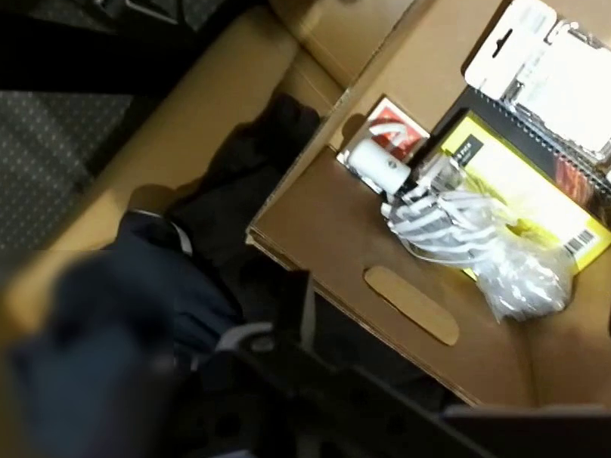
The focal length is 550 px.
yellow package (x, y):
column 519, row 184
